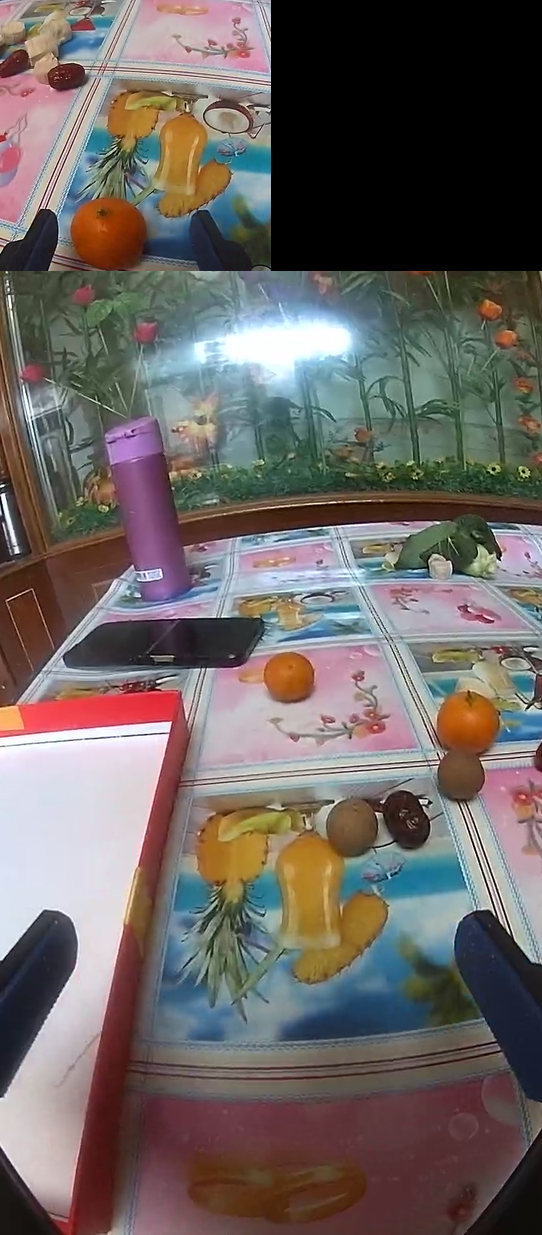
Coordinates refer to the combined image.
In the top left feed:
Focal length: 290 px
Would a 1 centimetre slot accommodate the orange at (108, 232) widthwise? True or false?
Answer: false
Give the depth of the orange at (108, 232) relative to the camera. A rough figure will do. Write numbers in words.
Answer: eleven centimetres
